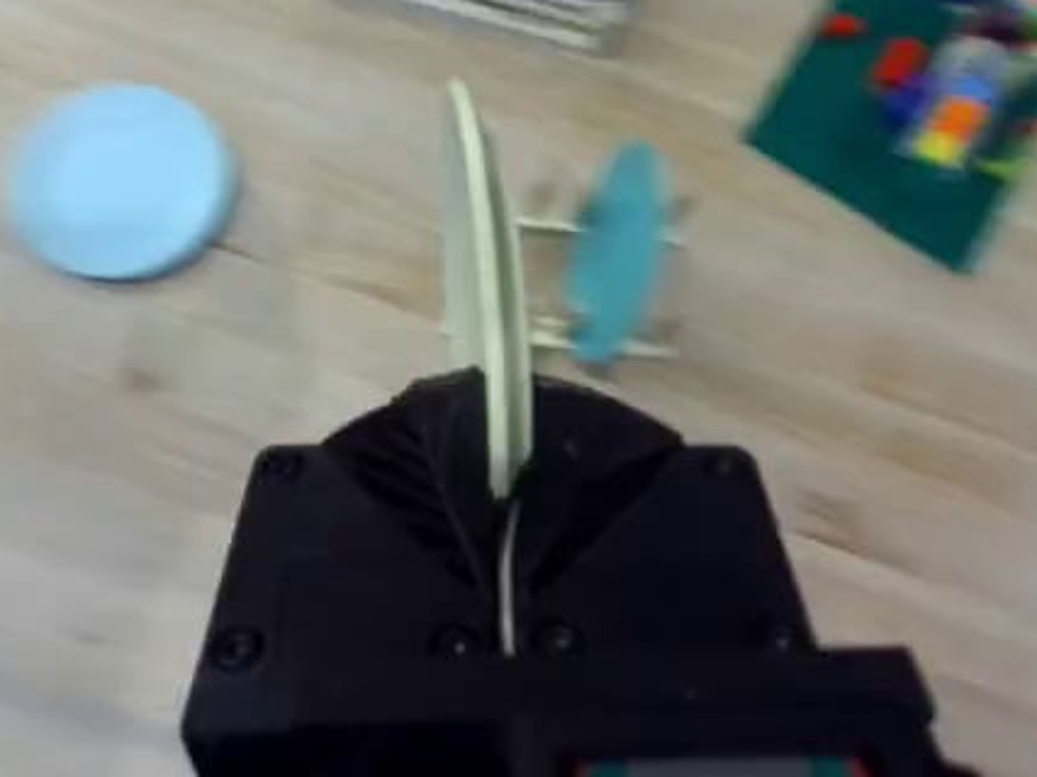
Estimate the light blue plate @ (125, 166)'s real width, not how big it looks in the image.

11.9 centimetres

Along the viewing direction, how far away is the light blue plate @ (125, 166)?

49.4 centimetres

